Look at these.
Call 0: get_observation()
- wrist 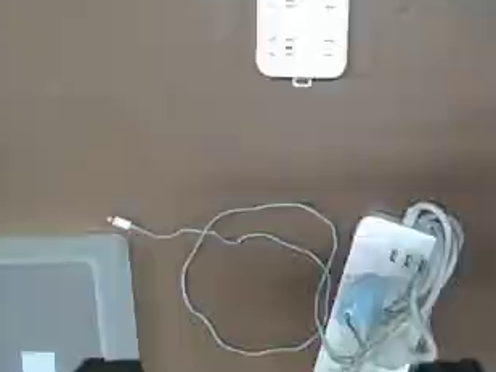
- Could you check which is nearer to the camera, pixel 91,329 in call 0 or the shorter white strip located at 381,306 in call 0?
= shorter white strip located at 381,306 in call 0
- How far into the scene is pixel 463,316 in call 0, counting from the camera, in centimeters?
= 60.2
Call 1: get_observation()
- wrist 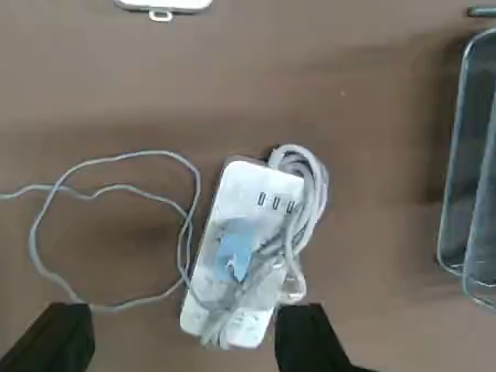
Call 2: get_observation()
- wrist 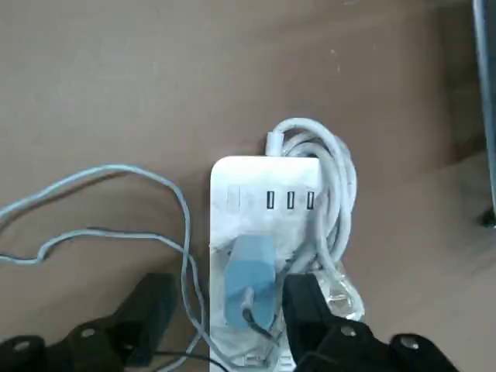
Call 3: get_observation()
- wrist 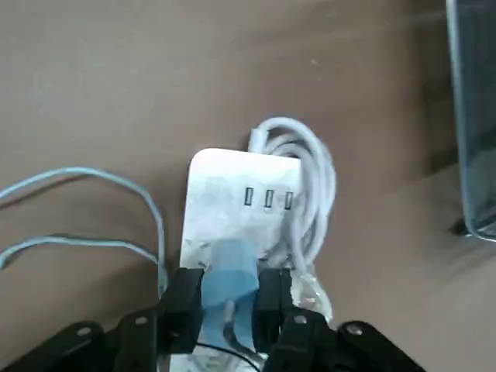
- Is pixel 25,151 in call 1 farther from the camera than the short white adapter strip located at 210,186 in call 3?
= Yes
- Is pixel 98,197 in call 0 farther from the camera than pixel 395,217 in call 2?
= Yes
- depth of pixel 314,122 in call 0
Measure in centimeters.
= 58.2
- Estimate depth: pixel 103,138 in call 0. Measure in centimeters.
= 61.5
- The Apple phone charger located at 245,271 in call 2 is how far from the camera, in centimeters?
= 15.6
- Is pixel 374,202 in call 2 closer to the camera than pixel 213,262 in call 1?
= Yes
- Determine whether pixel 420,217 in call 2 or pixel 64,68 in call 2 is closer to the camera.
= pixel 64,68 in call 2
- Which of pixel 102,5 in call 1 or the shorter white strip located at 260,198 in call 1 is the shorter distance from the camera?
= pixel 102,5 in call 1
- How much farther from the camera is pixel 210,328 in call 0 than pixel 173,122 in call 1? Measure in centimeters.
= 26.3
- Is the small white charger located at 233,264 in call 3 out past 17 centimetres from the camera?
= No
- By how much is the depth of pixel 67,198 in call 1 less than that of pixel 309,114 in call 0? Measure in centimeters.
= 20.9
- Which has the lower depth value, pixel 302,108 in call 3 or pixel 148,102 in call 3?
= pixel 148,102 in call 3
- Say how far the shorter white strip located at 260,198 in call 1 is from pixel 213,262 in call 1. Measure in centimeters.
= 7.6
